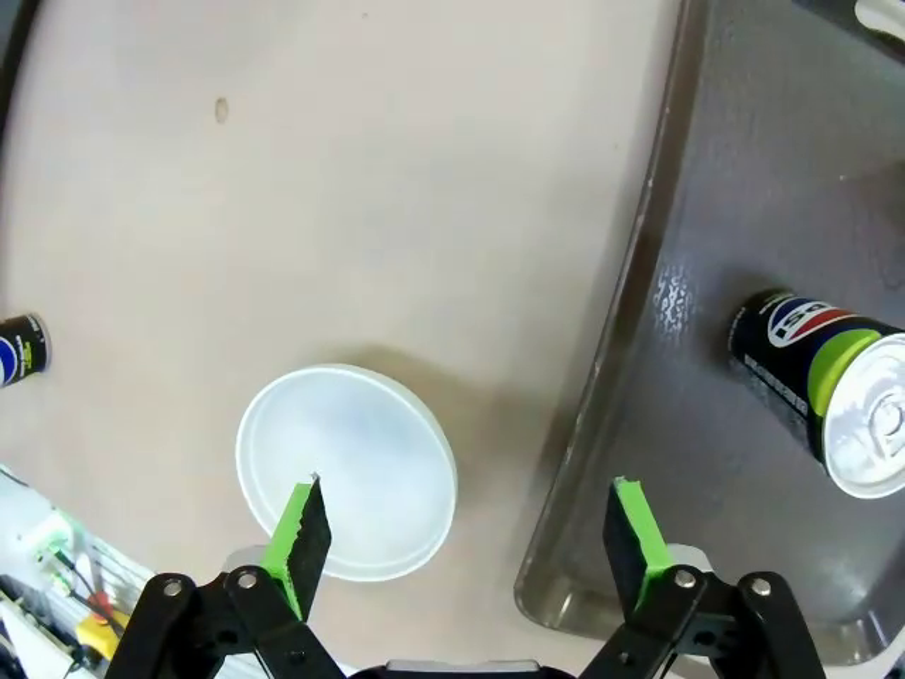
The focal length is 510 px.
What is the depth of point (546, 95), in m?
0.22
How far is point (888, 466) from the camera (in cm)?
11.4
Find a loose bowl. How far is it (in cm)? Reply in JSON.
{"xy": [347, 474], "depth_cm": 28.4}
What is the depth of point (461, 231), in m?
0.24
